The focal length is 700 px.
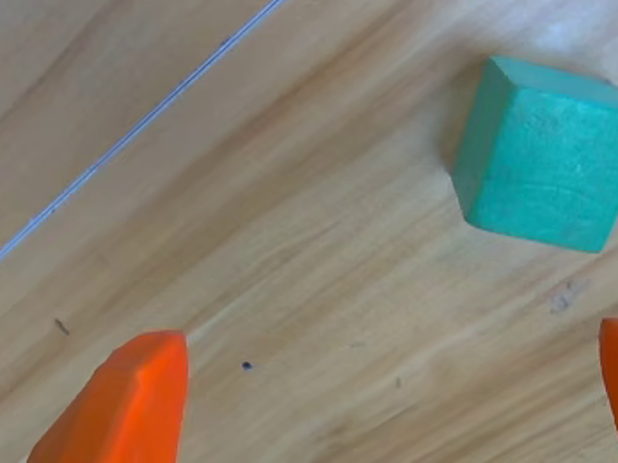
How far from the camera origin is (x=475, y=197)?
0.191 metres

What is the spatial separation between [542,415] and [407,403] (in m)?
0.054

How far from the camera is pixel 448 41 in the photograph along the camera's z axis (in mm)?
214

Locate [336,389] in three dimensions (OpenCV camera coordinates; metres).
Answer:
(0.011, 0.062, 0.269)

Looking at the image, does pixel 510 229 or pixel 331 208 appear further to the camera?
pixel 331 208

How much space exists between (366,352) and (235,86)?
0.107m

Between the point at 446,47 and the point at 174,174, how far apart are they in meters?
0.096

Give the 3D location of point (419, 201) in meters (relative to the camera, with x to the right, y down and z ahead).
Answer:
(0.037, -0.010, 0.235)

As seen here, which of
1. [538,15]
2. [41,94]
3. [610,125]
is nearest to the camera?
[610,125]

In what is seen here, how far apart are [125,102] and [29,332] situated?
0.328ft

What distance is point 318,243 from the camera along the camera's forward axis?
0.800ft

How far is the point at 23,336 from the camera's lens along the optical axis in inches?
10.57

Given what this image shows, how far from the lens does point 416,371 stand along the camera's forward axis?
0.861 feet

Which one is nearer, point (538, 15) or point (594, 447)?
point (538, 15)

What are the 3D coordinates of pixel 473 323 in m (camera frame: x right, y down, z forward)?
(0.060, 0.034, 0.252)

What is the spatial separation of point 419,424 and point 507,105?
14.4cm

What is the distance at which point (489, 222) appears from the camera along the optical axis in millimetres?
192

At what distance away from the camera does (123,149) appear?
0.772 ft

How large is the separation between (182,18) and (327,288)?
0.328 feet

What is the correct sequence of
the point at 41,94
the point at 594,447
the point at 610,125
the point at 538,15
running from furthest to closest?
the point at 594,447 → the point at 41,94 → the point at 538,15 → the point at 610,125

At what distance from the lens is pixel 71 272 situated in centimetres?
25.6

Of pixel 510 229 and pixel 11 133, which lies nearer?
pixel 510 229

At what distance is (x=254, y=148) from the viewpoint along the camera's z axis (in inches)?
9.12
